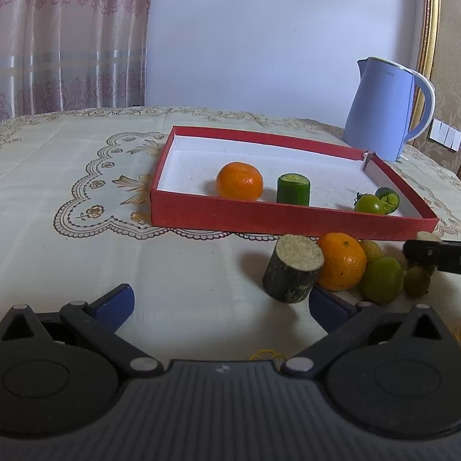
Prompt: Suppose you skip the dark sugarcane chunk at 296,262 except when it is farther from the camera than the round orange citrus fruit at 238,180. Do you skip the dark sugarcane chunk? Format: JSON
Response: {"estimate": "yes"}

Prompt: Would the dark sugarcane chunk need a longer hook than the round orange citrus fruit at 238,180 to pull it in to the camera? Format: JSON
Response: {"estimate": "no"}

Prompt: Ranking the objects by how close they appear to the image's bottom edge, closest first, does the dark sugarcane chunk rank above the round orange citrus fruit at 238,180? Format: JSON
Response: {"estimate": "yes"}

